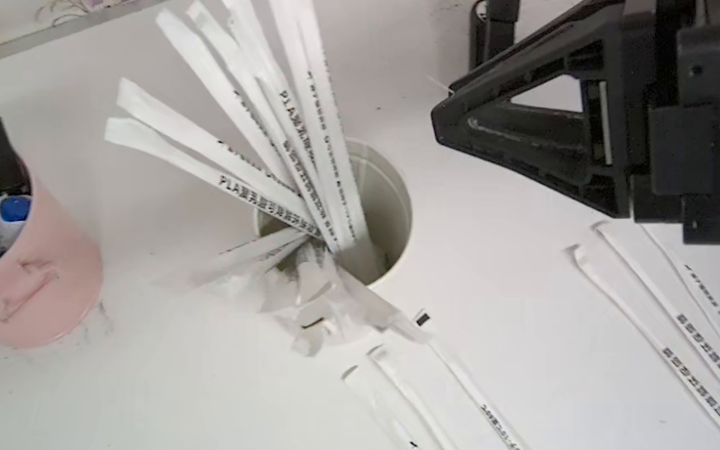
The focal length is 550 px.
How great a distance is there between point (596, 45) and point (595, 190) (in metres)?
0.05

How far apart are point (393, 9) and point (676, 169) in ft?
1.36

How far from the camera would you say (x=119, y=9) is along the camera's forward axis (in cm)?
53.3

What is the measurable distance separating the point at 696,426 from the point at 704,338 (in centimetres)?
6.2

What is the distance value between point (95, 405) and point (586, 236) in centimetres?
38.1

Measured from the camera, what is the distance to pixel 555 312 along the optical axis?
42.2cm

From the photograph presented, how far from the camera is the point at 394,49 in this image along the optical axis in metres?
0.52

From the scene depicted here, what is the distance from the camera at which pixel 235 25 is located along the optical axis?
263mm

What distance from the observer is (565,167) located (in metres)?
0.21

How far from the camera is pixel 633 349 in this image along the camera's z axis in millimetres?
416

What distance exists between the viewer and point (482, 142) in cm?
22.9

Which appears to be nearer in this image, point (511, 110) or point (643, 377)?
point (511, 110)

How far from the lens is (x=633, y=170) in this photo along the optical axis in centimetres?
19.0

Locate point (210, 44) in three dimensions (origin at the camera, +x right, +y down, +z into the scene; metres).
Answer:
(-0.071, -0.080, 0.256)

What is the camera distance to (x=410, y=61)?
0.51m

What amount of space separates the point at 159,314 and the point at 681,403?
14.65 inches

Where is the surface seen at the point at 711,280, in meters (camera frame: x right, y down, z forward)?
(0.267, 0.039, 0.442)

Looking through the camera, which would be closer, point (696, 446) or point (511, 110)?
point (511, 110)

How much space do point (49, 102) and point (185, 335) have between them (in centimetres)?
23.6

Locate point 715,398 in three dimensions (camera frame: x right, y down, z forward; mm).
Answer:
(246, 112, 405)
